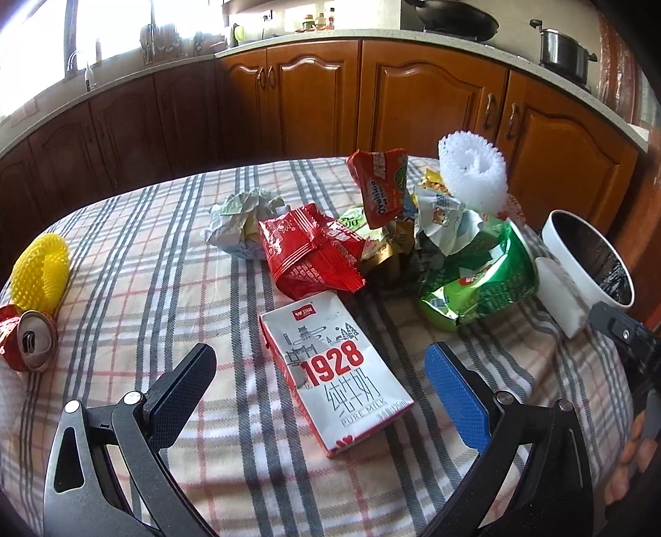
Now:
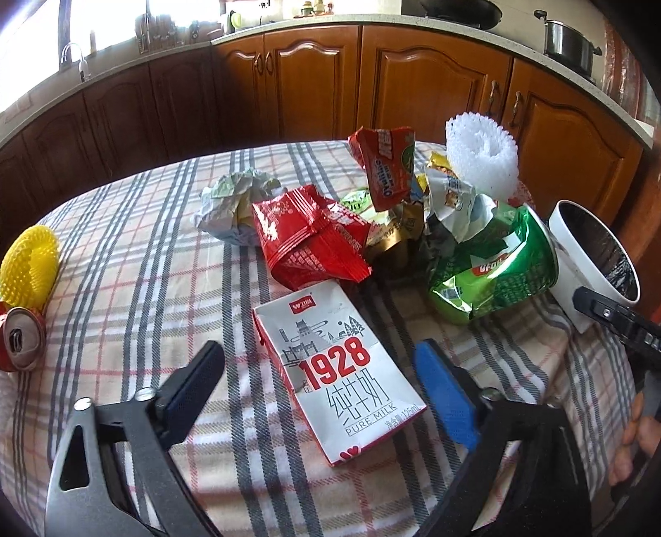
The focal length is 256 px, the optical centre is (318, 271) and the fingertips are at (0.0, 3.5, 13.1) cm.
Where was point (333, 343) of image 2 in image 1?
[331, 346]
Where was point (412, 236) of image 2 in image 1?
[403, 250]
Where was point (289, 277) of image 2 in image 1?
[292, 288]
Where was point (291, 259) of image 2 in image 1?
[294, 272]
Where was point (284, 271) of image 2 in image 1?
[287, 282]
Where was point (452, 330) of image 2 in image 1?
[441, 336]
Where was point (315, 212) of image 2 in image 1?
[316, 230]
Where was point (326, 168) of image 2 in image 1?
[327, 185]
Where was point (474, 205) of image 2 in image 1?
[461, 220]
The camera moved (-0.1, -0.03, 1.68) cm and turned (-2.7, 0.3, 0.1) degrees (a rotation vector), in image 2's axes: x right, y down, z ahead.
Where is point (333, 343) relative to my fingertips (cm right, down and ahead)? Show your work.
In image 1: (331, 346)
Lens distortion: small
With the camera's turn undone = (331, 346) rotated by (2.7, -0.3, -0.1) degrees = (330, 333)
Parallax in y = 333 - 343 = -10 px
Pixels from centre = 333 - 271 = 62 px
Depth = (focal length * move down - pixels from centre * move ahead) / parallax = (256 * (-0.03) - 62 * 1.68) / (-10) = (-7.68 - 104.16) / (-10) = -111.84 / (-10) = 11.2 cm
Right of the camera = (x - centre x) * depth / focal length = (333 - 318) * 11.2 / 256 = 0.7 cm
Down from the camera = (y - centre y) * depth / focal length = (343 - 271) * 11.2 / 256 = 3.1 cm
Offset = (right, down, depth) - fingertips = (0.7, 3.1, 11.2) - (0.0, 3.5, 13.1) = (0.7, -0.4, -1.9) cm
If I closed now, would that point be between the fingertips? yes
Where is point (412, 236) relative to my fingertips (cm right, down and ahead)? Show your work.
In image 1: (403, 250)
Lens distortion: too large to triangulate
Estimated depth: about 14.6 cm
Right of the camera: about 5.7 cm
Down from the camera: about -2.1 cm
Offset = (right, down, depth) - fingertips = (5.7, -2.1, 14.6) - (0.0, 3.5, 13.1) = (5.7, -5.6, 1.5) cm
If I closed now, would that point be between the fingertips? no
